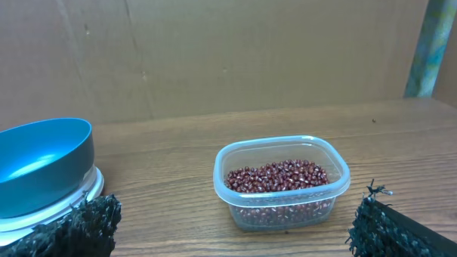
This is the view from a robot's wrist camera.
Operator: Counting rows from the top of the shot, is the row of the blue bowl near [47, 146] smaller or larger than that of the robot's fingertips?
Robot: smaller
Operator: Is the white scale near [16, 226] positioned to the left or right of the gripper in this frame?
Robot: left
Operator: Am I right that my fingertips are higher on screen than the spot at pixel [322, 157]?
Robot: no
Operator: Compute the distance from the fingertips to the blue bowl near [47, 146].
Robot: 0.429 meters
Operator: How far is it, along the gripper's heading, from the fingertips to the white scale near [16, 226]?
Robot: 0.136 meters
